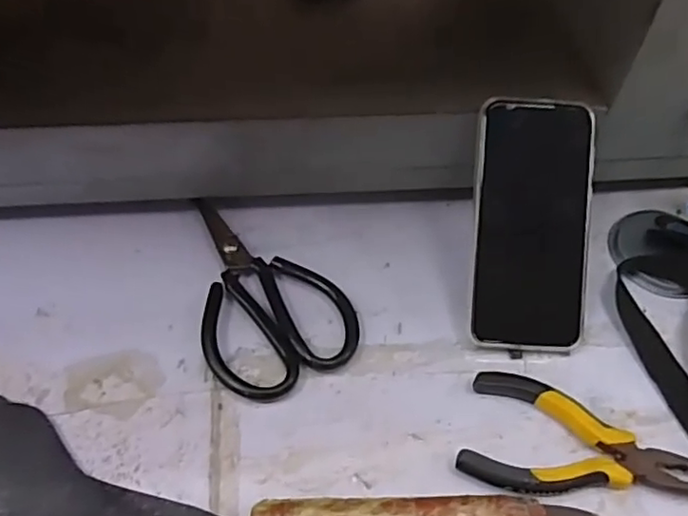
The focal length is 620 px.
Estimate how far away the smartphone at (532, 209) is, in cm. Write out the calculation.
Edge pixels: (539, 99), (523, 350)
True size parallel to the image plane ≈ 16.6 cm
Size in pixels = sqrt((539 - 523)^2 + (350 - 99)^2) = 252 px
Depth = focal length * true size / size in pixels = 620 * 16.6 / 252 = 40.8 cm
